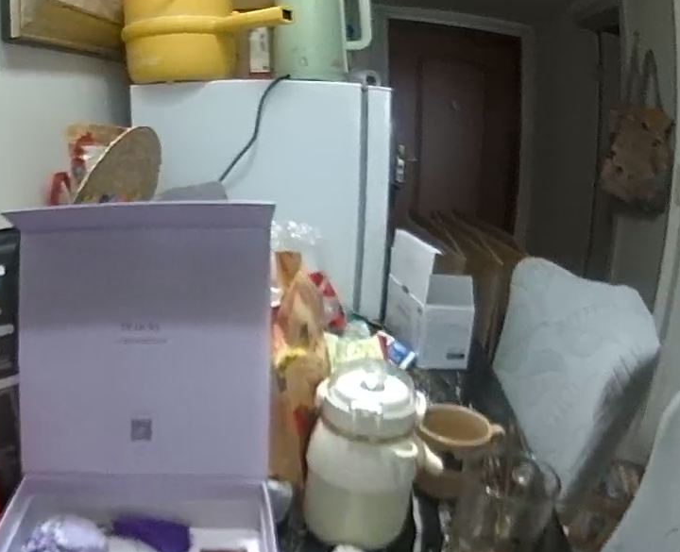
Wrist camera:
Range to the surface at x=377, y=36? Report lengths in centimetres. 377.3
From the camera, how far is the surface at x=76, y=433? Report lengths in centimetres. 45.0
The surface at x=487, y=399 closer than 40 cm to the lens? No.
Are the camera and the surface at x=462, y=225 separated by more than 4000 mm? No.
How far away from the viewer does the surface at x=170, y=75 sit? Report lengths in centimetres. 105.9
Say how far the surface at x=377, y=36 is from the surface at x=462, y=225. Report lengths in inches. 101.5
